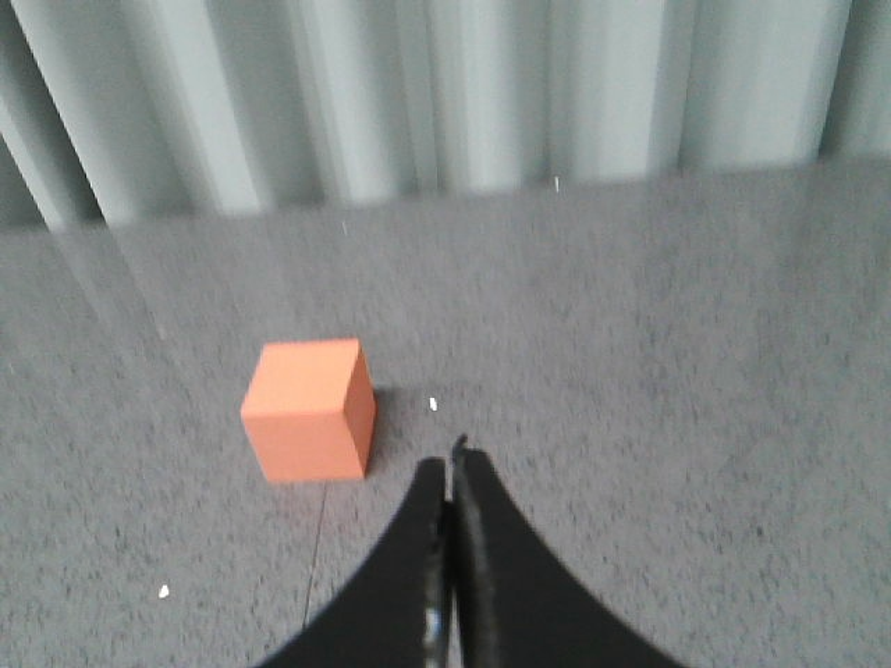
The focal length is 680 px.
<question>Should the hand be moved left or right to match up with the orange cube?</question>
<answer>The lateral correction needed for the orange cube is to the left.</answer>
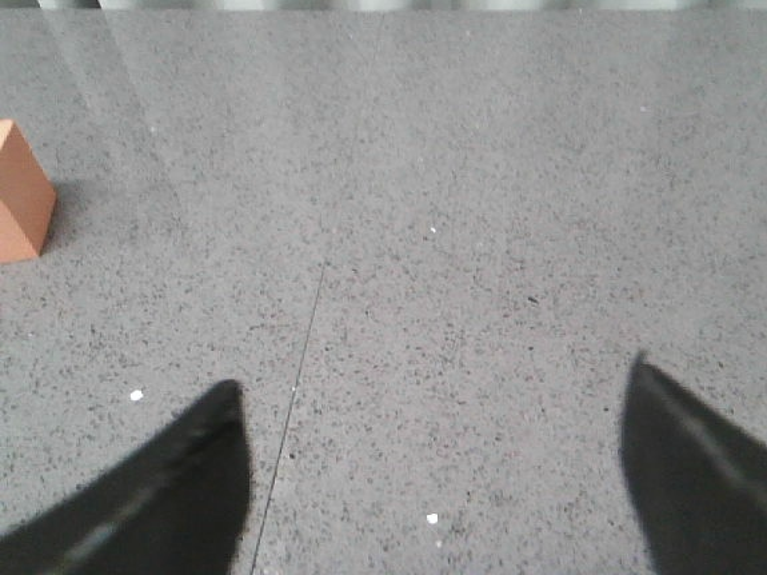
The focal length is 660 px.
<question>Should the hand be moved left or right to match up with the orange cube?</question>
<answer>The lateral correction needed for the orange cube is to the left.</answer>
